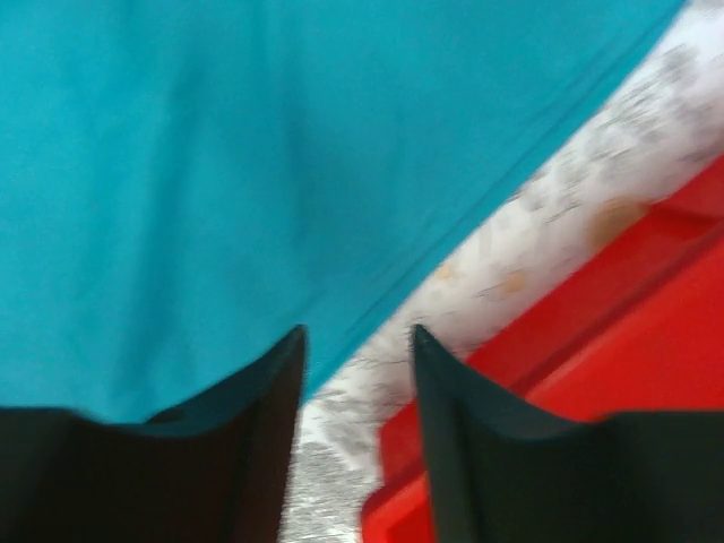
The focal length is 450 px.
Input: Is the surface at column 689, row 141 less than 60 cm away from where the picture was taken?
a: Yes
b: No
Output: a
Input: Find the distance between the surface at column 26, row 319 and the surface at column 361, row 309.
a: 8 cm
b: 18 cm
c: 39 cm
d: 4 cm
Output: b
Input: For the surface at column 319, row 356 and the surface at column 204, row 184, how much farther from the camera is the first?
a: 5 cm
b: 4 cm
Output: b
